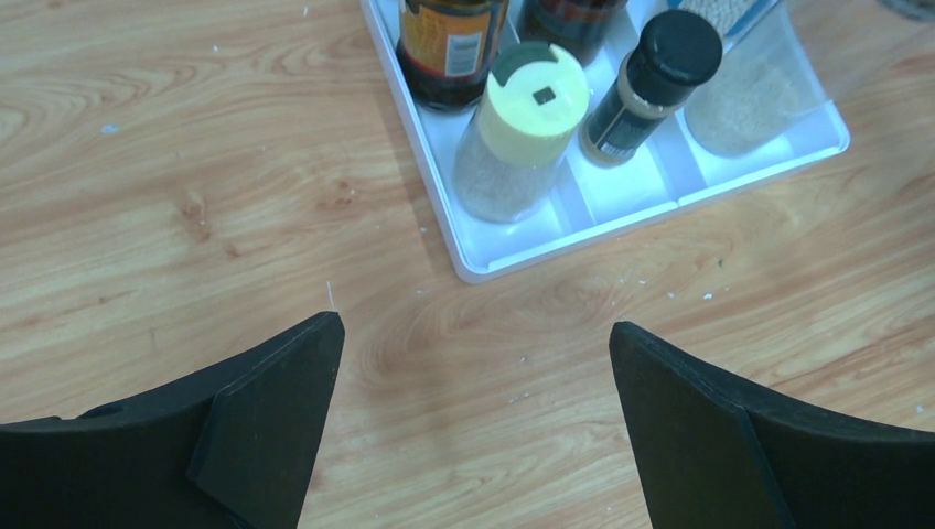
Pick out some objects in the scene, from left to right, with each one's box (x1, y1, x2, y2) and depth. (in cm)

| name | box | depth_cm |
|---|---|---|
| white plastic tray | [361, 0, 850, 283] | 31.4 |
| brown glass bottle | [396, 0, 508, 110] | 25.0 |
| shaker with cream lid | [452, 42, 590, 224] | 21.9 |
| clear plastic container | [453, 109, 561, 224] | 26.2 |
| spice jar with black lid | [580, 10, 722, 166] | 22.3 |
| clear plastic container | [685, 0, 935, 158] | 24.4 |

